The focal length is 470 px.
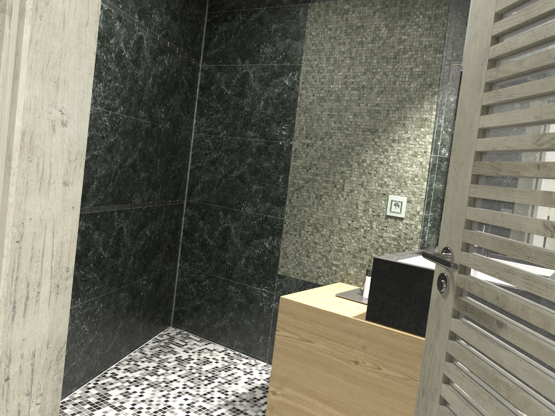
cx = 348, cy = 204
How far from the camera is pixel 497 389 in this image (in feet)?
3.76

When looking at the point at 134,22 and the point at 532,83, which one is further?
the point at 134,22

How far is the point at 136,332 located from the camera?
133 inches

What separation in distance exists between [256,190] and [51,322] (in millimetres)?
2803

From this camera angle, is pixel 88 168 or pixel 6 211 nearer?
pixel 6 211

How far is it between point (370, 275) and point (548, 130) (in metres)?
1.85

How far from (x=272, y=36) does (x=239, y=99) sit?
0.54m

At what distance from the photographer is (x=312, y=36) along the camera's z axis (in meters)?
3.33

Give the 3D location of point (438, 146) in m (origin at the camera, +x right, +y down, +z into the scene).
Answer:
(0.54, -0.35, 2.85)

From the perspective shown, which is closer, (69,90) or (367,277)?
(69,90)

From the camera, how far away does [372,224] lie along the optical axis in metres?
3.06

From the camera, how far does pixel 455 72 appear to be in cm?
281

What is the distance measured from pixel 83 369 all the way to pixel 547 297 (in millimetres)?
2762

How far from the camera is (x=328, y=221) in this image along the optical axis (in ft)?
10.6

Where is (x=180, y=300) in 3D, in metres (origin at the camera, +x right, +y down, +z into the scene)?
(-1.40, 0.80, 3.94)

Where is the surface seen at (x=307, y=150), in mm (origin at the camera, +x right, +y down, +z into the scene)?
(-291, -377, 3329)

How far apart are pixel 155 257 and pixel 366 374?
1.99 metres

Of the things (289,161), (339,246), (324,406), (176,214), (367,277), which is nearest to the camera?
(324,406)

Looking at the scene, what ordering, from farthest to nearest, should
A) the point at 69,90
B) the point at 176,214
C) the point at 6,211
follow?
the point at 176,214 → the point at 69,90 → the point at 6,211

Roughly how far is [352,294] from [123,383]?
1507 millimetres

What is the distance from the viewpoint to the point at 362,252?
10.1 feet

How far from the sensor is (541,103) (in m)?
1.14

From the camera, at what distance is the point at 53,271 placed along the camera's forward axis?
2.42 feet
